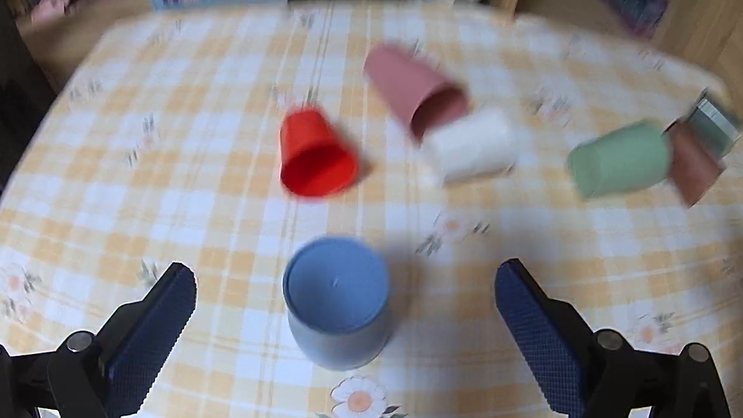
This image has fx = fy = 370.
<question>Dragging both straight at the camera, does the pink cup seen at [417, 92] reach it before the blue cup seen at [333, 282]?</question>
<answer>no</answer>
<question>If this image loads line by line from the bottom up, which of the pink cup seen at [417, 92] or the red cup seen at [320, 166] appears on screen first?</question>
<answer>the red cup</answer>
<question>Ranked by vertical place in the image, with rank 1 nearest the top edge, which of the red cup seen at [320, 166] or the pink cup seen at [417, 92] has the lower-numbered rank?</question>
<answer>the pink cup</answer>
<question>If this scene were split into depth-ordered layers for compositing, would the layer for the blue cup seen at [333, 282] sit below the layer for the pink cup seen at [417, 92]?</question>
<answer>no</answer>
